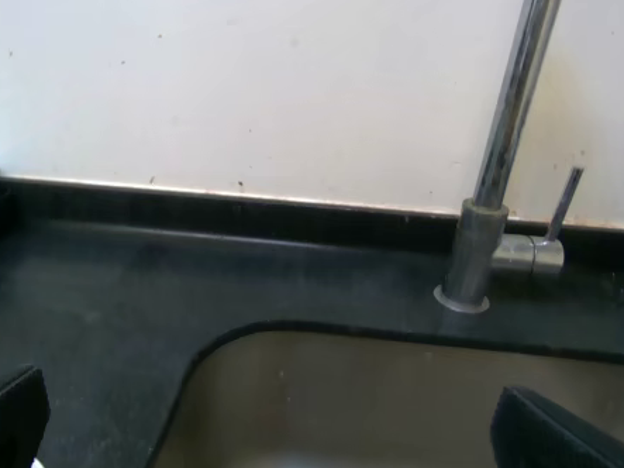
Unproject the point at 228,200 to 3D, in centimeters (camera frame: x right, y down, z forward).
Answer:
(-8.9, -3.5, 48.6)

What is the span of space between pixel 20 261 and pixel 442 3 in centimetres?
46.1

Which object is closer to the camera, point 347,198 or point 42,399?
point 42,399

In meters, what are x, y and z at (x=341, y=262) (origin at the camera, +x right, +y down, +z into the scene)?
(0.028, 0.029, 0.460)

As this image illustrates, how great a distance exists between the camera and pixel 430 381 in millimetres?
363

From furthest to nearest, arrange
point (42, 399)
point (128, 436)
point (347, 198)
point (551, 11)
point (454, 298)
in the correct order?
point (347, 198)
point (454, 298)
point (551, 11)
point (128, 436)
point (42, 399)

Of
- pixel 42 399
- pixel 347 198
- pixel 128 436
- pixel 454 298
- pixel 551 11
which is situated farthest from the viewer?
pixel 347 198

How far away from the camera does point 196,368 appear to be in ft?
1.039

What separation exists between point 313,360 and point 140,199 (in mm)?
266

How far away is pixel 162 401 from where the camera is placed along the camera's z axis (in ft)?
0.946

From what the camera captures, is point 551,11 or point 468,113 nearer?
point 551,11

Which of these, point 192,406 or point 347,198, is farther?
point 347,198

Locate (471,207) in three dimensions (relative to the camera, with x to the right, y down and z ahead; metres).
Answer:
(0.126, -0.021, 0.382)

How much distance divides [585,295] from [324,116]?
0.966 ft

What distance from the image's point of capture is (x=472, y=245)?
15.22 inches

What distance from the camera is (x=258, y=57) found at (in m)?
0.449

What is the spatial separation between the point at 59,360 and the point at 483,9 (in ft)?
1.503

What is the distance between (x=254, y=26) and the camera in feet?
1.437

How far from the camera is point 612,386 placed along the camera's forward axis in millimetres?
374

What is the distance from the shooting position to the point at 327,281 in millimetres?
427

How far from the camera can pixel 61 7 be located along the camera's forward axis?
431 millimetres

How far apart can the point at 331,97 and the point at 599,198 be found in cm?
28.9

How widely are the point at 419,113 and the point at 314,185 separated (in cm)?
12.6
